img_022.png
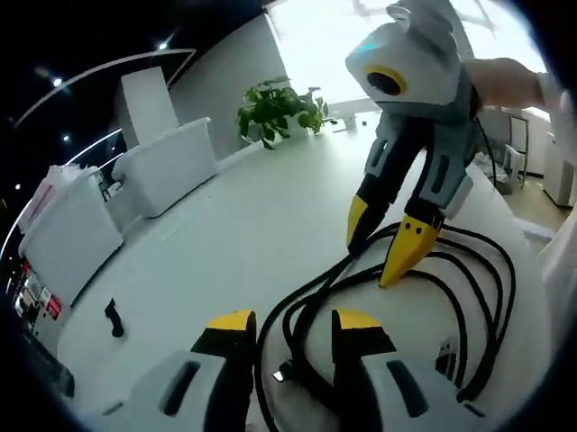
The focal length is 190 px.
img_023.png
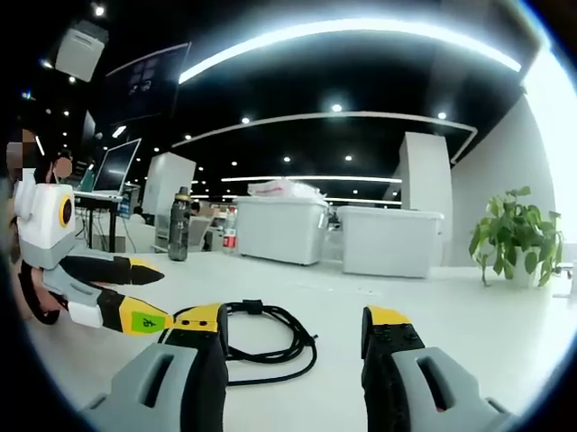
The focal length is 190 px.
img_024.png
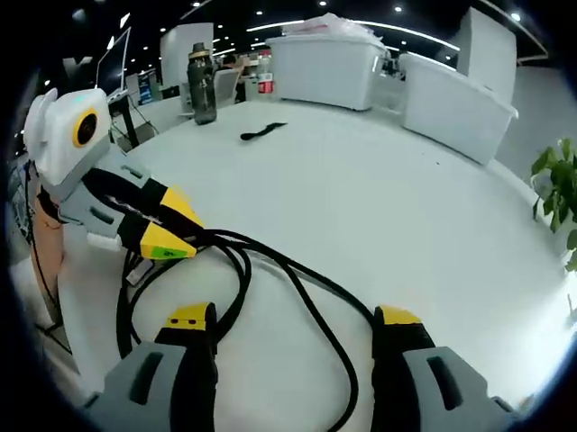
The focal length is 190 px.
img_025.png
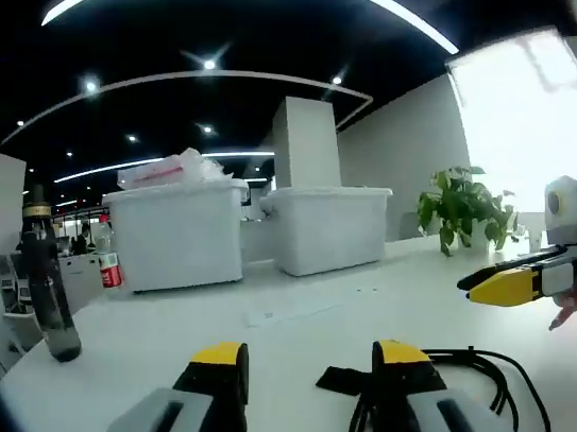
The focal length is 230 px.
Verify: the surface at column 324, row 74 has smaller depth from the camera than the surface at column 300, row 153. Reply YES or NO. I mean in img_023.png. YES.
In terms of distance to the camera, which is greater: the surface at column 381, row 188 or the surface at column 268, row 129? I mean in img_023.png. My answer is the surface at column 381, row 188.
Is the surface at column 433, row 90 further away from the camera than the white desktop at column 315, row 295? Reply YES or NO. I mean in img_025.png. YES.
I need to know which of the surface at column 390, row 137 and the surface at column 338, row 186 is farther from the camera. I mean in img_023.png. The surface at column 338, row 186 is more distant.
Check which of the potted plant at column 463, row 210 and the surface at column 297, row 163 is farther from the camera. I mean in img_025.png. That's the surface at column 297, row 163.
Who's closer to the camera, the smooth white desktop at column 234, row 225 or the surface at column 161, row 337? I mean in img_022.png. The surface at column 161, row 337 is closer to the camera.
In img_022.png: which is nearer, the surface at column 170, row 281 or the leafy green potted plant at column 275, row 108 That's the surface at column 170, row 281.
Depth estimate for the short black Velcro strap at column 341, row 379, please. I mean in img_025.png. About 17.6 centimeters from the camera.
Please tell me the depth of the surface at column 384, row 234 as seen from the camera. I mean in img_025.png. The camera is 71.0 centimeters from the surface at column 384, row 234.
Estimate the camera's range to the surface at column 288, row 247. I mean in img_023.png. That's 77.8 centimeters.
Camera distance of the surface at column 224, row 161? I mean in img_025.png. 509.1 centimeters from the camera.
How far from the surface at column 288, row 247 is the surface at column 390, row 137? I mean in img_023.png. Around 352.8 centimeters.
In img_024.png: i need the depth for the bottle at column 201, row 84 Roughly 36.7 centimeters.
